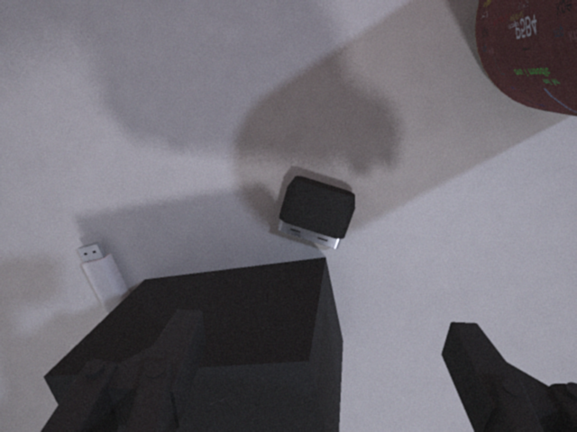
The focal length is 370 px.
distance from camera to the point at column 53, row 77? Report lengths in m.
Around 0.189 m
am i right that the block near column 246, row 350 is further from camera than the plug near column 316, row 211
No
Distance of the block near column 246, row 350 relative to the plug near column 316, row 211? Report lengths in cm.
Around 7.3 cm
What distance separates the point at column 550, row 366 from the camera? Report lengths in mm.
Around 199 mm
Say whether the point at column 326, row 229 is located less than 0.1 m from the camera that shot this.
No
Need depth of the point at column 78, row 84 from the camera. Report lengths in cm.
Around 18.8 cm
